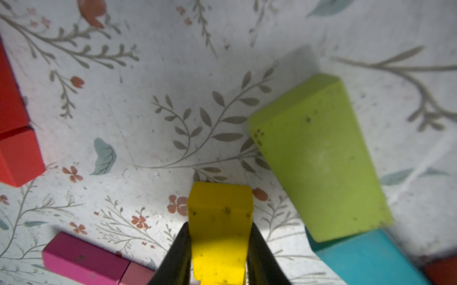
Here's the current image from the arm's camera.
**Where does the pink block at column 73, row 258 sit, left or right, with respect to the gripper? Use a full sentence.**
To reach the pink block at column 73, row 258, the hand has to go left.

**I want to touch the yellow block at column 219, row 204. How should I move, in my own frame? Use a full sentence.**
To touch the yellow block at column 219, row 204, the robot must shift its gripper 0.0 inches left, 1.2 inches up and 0.4 inches back.

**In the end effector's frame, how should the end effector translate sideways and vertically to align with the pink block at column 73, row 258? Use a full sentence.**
To center the pink block at column 73, row 258 on the tool axis, the gripper moves 4.3 inches left and 1.6 inches down.

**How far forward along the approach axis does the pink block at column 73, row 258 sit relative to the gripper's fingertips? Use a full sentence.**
For the fingertips to be even with the pink block at column 73, row 258, the arm must advance 0.2 inches.

